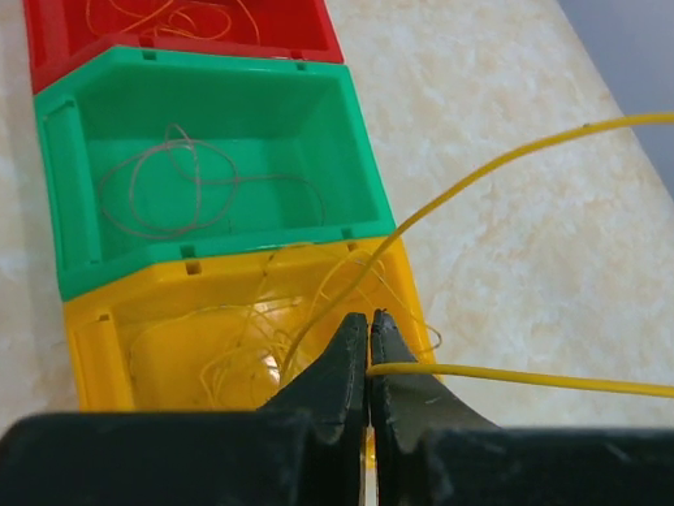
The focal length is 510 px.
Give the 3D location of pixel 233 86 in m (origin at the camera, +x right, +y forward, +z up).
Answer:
(-0.062, 0.312, 0.101)

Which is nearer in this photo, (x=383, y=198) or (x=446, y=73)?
(x=383, y=198)

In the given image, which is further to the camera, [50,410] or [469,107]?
[469,107]

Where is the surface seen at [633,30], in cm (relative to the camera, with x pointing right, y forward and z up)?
(38.8, 64.3, 29.2)

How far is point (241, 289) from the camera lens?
285mm

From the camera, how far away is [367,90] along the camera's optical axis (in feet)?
1.47

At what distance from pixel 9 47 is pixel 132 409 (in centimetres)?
24.7

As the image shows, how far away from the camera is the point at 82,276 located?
25.9cm

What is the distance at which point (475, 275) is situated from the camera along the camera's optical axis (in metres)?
0.42

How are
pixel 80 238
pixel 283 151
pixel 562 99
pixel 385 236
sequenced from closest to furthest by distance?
pixel 80 238 → pixel 385 236 → pixel 283 151 → pixel 562 99

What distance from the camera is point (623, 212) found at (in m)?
0.55

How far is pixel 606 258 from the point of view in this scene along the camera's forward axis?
19.99 inches

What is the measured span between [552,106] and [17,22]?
50.1 centimetres

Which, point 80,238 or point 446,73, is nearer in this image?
point 80,238

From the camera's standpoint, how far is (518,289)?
0.44 meters

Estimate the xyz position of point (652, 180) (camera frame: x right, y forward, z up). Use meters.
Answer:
(0.388, 0.600, 0.090)

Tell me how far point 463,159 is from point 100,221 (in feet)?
1.02

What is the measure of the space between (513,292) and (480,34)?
0.30 meters

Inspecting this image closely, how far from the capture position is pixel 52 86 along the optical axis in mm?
288

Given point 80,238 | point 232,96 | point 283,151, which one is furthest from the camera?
point 283,151

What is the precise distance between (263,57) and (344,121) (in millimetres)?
62

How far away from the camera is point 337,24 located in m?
0.46

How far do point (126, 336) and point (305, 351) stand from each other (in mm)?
108
